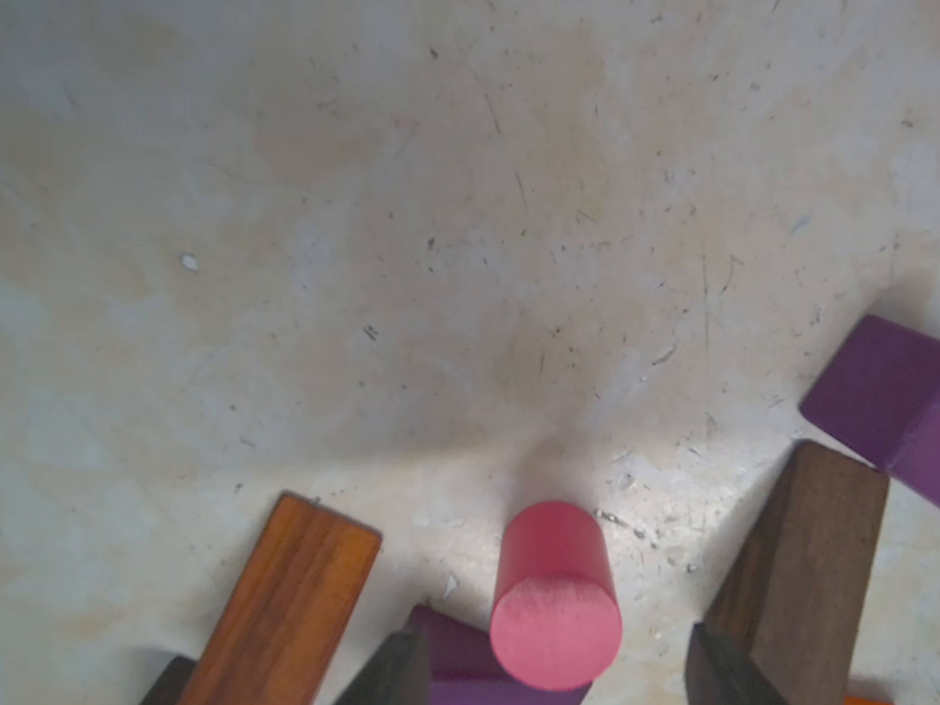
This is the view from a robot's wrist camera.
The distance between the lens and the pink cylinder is 107 millimeters.
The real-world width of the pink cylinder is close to 26 millimeters.
